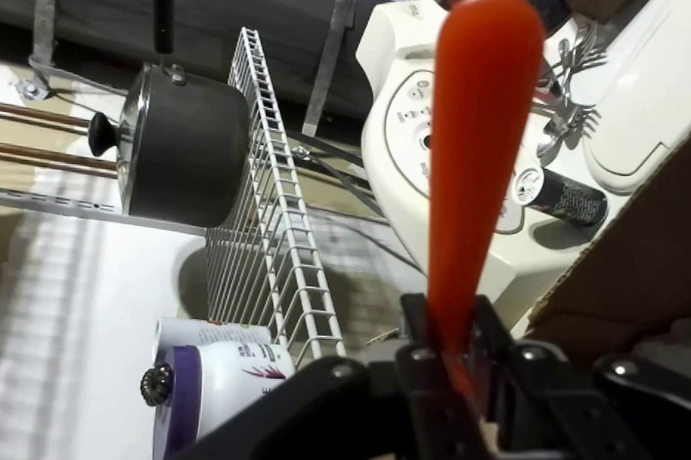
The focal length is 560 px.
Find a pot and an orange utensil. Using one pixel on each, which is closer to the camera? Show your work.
Pot: at (178, 138), depth: about 62.2 cm
Orange utensil: at (490, 38), depth: about 9.0 cm
Depths: 9.0 < 62.2
Closer to the camera: orange utensil
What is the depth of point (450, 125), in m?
0.105
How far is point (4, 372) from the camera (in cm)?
64.7
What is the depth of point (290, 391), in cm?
11.3
